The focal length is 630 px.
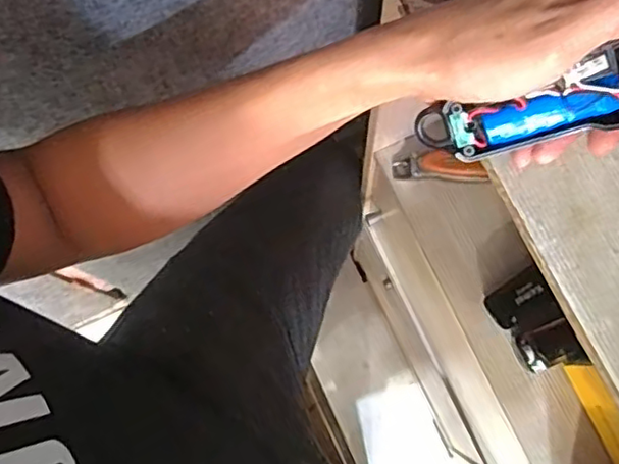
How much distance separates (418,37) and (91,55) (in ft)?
0.915

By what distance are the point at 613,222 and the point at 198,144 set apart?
0.230 m

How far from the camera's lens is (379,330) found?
122.7cm

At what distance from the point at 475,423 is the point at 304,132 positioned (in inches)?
23.85

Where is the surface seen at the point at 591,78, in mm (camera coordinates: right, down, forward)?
(137, -75, 303)

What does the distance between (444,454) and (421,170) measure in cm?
73.0

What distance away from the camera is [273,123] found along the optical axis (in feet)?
1.129

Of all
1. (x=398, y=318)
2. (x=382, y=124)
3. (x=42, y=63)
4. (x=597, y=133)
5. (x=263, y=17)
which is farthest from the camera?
(x=398, y=318)

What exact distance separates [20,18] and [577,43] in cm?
34.0

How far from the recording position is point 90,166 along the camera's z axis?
379mm

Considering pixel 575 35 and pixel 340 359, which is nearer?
pixel 575 35

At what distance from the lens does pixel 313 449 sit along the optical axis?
604mm

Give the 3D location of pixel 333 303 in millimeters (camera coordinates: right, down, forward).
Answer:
(48, 139, 1242)

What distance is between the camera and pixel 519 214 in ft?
1.111

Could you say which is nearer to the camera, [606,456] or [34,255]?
[34,255]

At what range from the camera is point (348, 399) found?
1.211 metres

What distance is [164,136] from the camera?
1.192 ft

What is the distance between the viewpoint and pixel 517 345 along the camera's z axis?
0.571m

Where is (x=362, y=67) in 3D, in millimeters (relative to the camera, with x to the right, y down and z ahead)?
(27, -83, 314)

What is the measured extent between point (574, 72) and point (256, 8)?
293 millimetres

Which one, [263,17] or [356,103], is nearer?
[356,103]

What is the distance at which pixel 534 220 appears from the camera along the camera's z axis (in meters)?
0.336

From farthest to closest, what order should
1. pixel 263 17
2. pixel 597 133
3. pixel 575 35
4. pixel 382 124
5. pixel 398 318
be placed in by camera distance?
1. pixel 398 318
2. pixel 382 124
3. pixel 263 17
4. pixel 597 133
5. pixel 575 35
